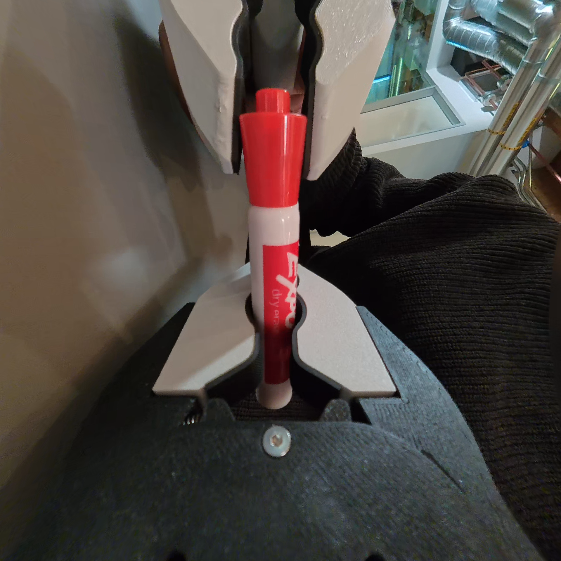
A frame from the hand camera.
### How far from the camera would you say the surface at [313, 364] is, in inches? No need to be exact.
About 3 inches

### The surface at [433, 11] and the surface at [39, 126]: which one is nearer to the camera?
The surface at [39, 126]

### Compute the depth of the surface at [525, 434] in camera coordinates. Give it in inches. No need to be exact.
About 7 inches

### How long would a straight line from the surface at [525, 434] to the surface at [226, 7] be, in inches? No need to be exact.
About 11 inches

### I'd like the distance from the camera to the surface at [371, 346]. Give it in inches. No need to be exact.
About 3 inches

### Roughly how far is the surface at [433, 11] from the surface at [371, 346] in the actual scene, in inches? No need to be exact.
About 203 inches

